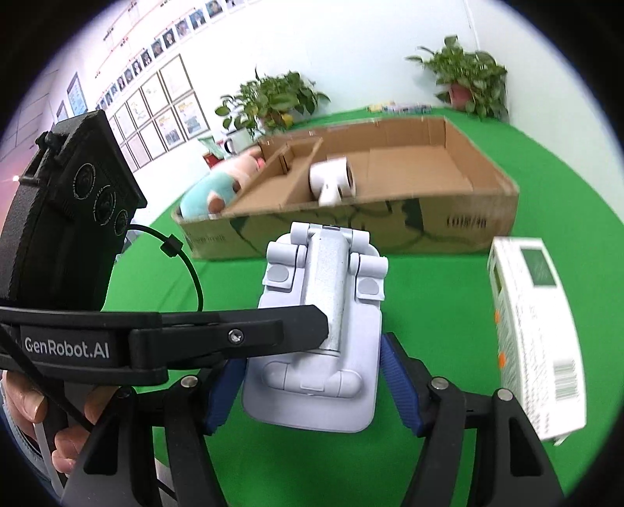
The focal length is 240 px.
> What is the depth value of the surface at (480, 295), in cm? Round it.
18 cm.
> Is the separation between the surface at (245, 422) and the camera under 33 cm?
Yes.
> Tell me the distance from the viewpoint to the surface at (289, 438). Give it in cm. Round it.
14 cm.
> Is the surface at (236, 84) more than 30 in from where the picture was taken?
Yes.
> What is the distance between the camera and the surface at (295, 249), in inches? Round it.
5 in.
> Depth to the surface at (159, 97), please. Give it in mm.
1099 mm.
